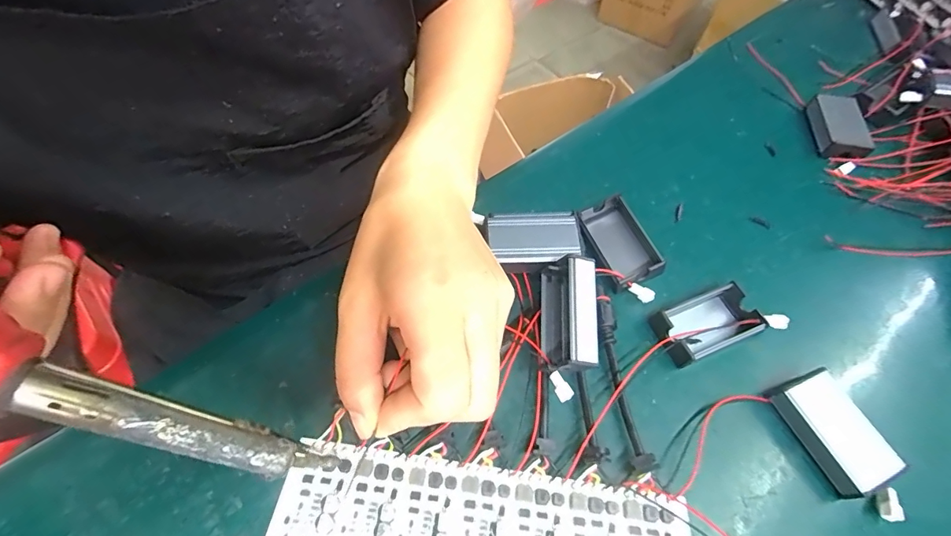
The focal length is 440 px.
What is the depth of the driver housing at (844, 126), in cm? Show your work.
Edge pixels: (806, 105), (875, 147)
True size ≈ 5.9 cm
Apparent size = sqrt((875 - 806)^2 + (147 - 105)^2) = 81 px
Distance = focal length * true size / apparent size = 440 * 5.9 / 81 = 32.0 cm
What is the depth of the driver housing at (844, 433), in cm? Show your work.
Edge pixels: (797, 377), (879, 487)
True size ≈ 6.6 cm
Apparent size = sqrt((879 - 797)^2 + (487 - 377)^2) = 137 px
Distance = focal length * true size / apparent size = 440 * 6.6 / 137 = 21.2 cm
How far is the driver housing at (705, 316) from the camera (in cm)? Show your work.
Edge pixels: (669, 355), (760, 313)
True size ≈ 5.5 cm
Apparent size = sqrt((760 - 669)^2 + (355 - 313)^2) = 100 px
Distance = focal length * true size / apparent size = 440 * 5.5 / 100 = 24.2 cm
